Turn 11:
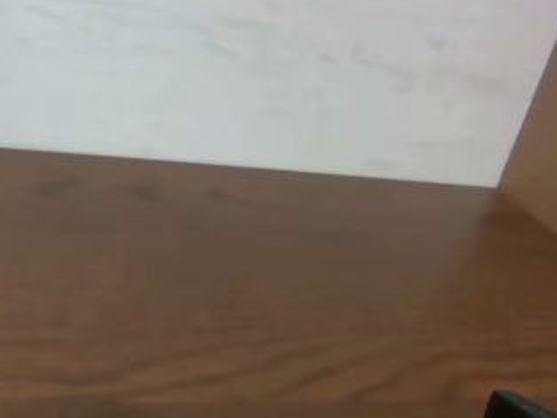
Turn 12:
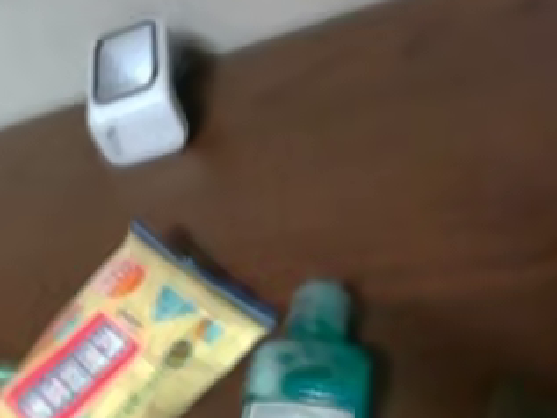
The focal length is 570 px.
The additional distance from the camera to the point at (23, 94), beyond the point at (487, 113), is 230 mm.
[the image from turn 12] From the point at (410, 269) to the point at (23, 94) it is 527 mm.
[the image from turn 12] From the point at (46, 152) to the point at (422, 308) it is 457 mm.
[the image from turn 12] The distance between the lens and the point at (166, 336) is 352 mm.
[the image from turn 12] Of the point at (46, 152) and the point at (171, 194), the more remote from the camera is the point at (46, 152).
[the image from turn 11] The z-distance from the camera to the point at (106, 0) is 514 mm.
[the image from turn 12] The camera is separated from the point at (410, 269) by 372 mm.
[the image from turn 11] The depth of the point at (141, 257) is 429 mm.
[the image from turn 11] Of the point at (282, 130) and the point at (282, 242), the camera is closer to the point at (282, 242).
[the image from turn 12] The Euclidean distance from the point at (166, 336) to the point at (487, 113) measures 278 mm.
